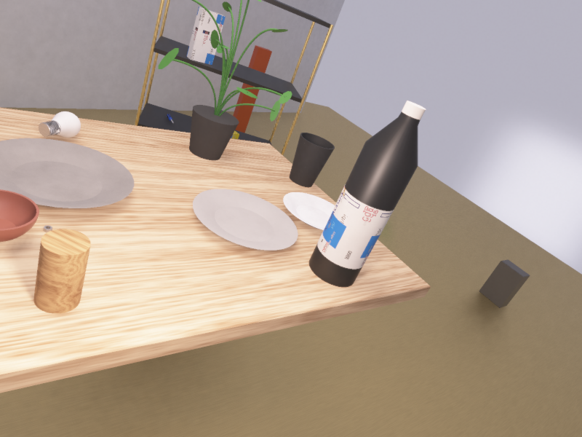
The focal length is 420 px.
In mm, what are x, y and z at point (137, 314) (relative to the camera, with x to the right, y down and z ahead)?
(-182, 113, 500)

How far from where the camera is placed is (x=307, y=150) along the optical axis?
995 mm

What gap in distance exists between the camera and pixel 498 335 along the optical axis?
8.486ft

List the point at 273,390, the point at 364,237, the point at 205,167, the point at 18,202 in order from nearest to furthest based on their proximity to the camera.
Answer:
the point at 18,202, the point at 364,237, the point at 205,167, the point at 273,390

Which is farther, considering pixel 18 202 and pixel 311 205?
pixel 311 205

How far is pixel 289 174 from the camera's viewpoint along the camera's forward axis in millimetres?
1061

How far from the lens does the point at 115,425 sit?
1.27 meters

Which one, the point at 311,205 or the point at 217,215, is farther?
the point at 311,205

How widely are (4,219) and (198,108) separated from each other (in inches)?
19.61

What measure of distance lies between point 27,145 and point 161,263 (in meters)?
0.33

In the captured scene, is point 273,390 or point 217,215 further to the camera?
point 273,390

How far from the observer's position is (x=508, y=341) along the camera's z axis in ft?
8.44

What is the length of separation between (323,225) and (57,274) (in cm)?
55.0

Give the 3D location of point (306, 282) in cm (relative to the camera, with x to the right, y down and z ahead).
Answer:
(2.6, 10.4, 68.9)

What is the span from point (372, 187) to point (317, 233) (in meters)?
0.24

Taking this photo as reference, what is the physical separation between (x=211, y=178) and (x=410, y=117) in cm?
44.7

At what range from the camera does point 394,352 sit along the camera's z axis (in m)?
2.07

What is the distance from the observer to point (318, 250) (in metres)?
0.71

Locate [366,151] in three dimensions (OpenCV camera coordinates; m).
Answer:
(0.113, -0.101, 0.634)

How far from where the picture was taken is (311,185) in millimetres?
1055

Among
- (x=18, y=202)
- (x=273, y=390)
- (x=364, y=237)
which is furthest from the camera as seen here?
(x=273, y=390)

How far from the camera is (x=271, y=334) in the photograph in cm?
186.0

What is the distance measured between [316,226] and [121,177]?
37.0 centimetres
